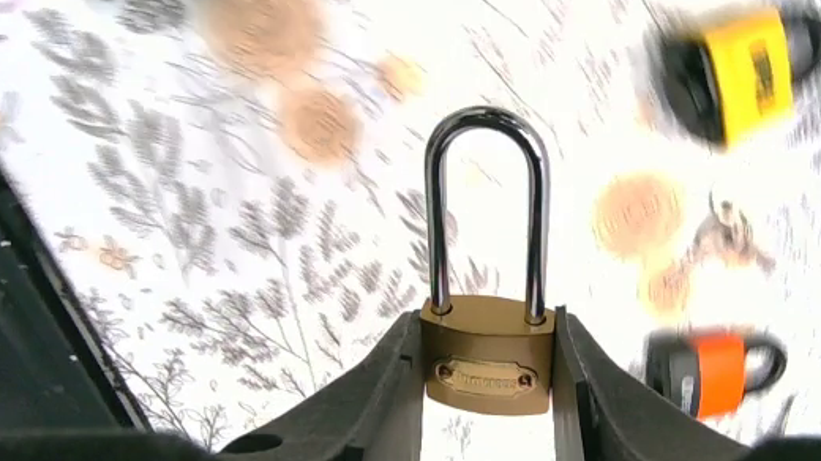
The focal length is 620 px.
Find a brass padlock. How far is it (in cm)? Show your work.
Position in the image: (488, 344)
Edges: (487, 106), (487, 412)
Apparent size = 412 - 106 = 306 px
Actual size ≈ 5.8 cm
Depth = focal length × actual size / apparent size = 620 × 5.8 / 306 = 11.8 cm
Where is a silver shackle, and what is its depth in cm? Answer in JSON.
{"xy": [471, 119], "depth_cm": 11.6}
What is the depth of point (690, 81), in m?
0.236
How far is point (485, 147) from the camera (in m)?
0.256
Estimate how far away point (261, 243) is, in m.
0.254
